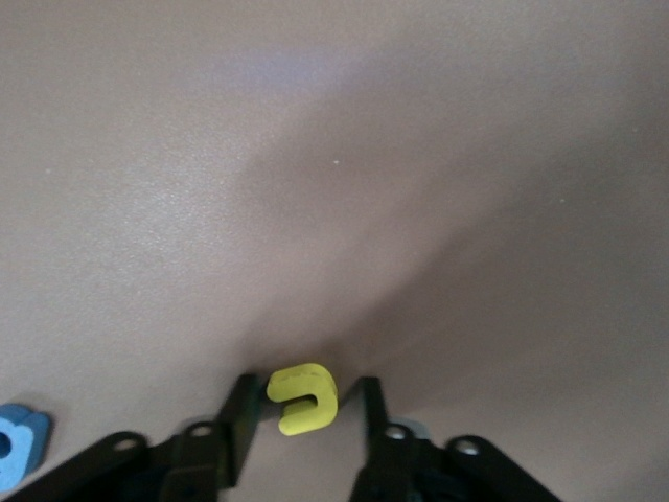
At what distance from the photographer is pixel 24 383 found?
0.512 ft

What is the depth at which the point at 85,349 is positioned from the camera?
15.3cm

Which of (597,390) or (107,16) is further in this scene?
(597,390)

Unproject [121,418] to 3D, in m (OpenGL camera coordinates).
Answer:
(-0.085, -0.066, -0.158)

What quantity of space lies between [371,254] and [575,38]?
0.098 m

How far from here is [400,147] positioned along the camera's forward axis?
0.454ft

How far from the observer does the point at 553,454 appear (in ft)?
0.518

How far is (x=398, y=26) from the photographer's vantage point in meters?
0.131

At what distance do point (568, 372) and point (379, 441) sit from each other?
0.279 ft

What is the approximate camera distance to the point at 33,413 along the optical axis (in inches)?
6.18

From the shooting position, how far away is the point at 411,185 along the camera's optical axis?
0.140 metres

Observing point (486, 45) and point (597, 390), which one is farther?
point (597, 390)

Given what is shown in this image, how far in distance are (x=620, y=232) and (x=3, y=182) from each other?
0.220 m

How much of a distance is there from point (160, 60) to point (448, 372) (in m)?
0.151

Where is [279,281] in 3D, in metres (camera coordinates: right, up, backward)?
(-0.021, -0.011, -0.147)

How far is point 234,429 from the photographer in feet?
0.422
